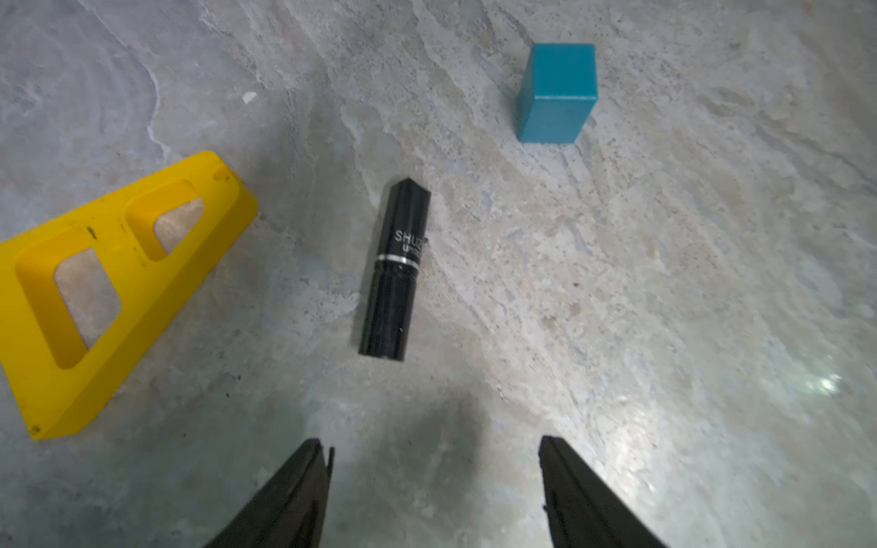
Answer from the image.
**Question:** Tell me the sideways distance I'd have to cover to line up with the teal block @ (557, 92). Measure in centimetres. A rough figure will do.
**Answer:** Probably 6 centimetres right.

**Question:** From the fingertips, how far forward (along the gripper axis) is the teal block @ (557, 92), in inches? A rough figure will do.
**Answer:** 4 inches from the fingertips.

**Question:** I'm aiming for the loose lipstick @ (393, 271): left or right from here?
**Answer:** The loose lipstick @ (393, 271)? left.

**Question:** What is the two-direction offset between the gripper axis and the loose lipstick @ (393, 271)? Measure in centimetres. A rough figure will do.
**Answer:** The gripper should go 2 centimetres left and 3 centimetres up.

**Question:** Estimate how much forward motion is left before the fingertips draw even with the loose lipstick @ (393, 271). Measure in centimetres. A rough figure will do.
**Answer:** 6 centimetres forward.

